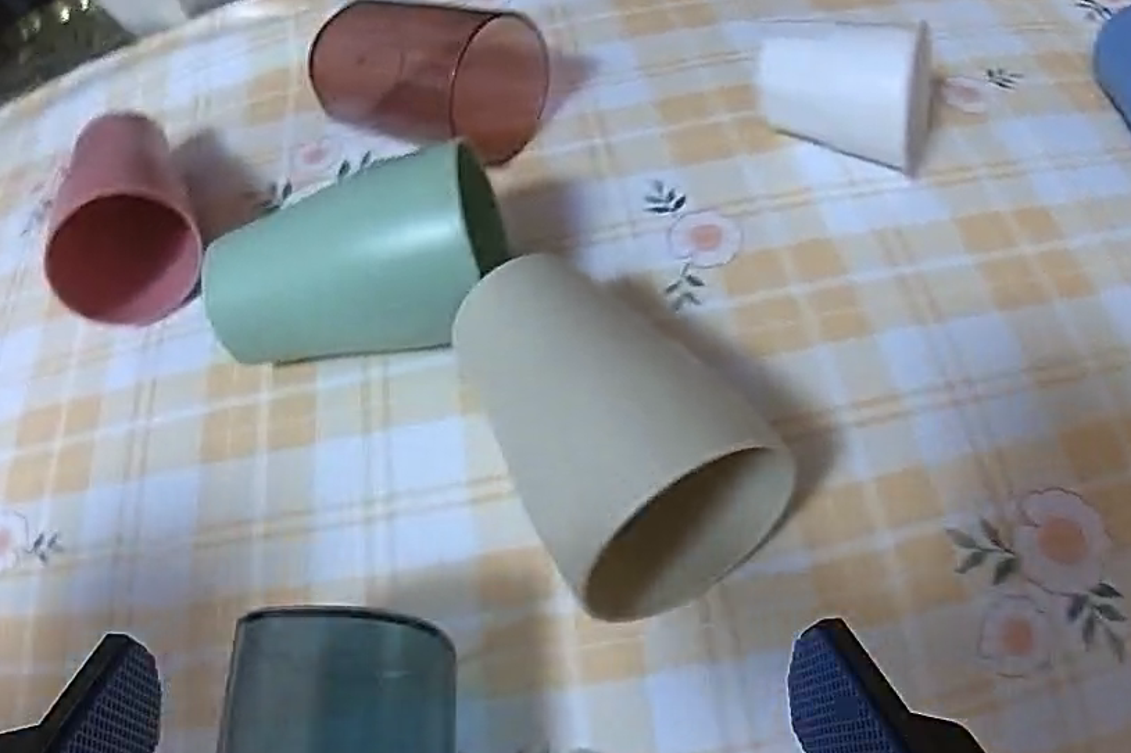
Operator: In the picture, is moving to the white cup at pixel (854,89) from the centre a move away from or towards the left edge? Return JSON.
Robot: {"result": "away from"}
Operator: Suppose the beige cup at pixel (654,477) is moved to where the white cup at pixel (854,89) now sits. Which way does it go in the image, left or right? Return JSON.
Robot: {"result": "right"}
Operator: If the aim is to nudge the beige cup at pixel (654,477) so it ends up nearer the green cup at pixel (368,264), should the gripper contact the beige cup at pixel (654,477) on its left or right side from the camera's perspective? Return JSON.
Robot: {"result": "right"}
Operator: If you crop this photo from the top edge downward, is the beige cup at pixel (654,477) the last of the two to be cut away, compared with the white cup at pixel (854,89)? Return JSON.
Robot: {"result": "yes"}
Operator: Turn the image a quarter turn counterclockwise. Which of the white cup at pixel (854,89) or the beige cup at pixel (654,477) would then be further left? Return JSON.
Robot: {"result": "the white cup"}
